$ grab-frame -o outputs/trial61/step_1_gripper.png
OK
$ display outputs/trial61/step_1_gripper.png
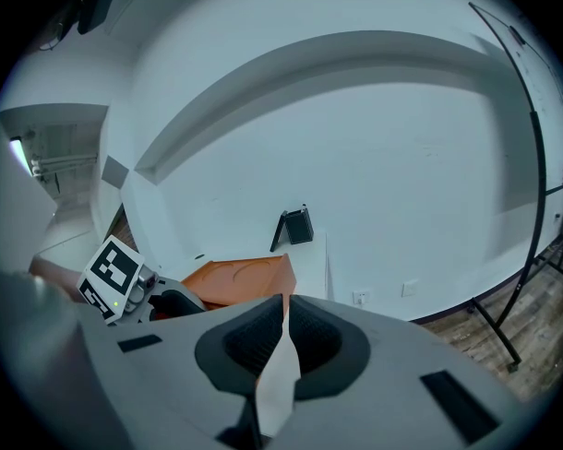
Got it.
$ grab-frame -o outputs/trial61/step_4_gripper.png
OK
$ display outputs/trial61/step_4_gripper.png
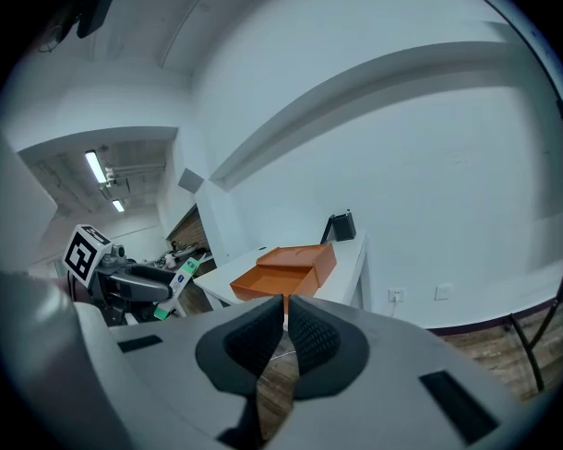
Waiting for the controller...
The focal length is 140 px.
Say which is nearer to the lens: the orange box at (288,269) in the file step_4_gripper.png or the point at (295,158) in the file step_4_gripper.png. orange box at (288,269) in the file step_4_gripper.png
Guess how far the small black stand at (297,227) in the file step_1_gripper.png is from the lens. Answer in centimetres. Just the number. 54.9
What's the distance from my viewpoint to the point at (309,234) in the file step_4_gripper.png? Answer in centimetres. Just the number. 96.8
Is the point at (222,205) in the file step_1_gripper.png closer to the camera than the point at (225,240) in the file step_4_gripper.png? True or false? True
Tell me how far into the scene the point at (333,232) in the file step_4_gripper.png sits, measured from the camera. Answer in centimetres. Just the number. 76.3
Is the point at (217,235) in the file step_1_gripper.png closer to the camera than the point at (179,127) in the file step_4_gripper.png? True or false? True
